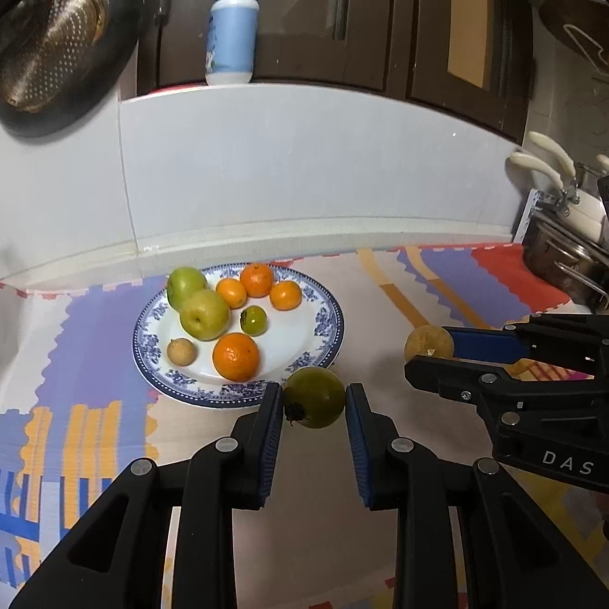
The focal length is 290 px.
**Question:** To get to the large orange located at (x=235, y=352), must the small tan fruit located at (x=433, y=341) move right or left in the picture?
**Answer:** Left.

**Question:** Would the large orange located at (x=235, y=352) turn out narrow enough for fingers spreading to 6 cm?
**Answer:** Yes.

**Question:** If the plate located at (x=300, y=337) were pushed to the small tan fruit located at (x=433, y=341), would it move closer to the viewer or farther from the viewer?
**Answer:** Closer.

**Question:** Relative to the small tan fruit located at (x=433, y=341), which way is the plate located at (x=300, y=337) in the photo: right or left?
**Answer:** Left.

**Question:** Relative to where the large orange located at (x=235, y=352) is, is the small tan fruit located at (x=433, y=341) closer to the lens or farther from it?
**Answer:** Closer.

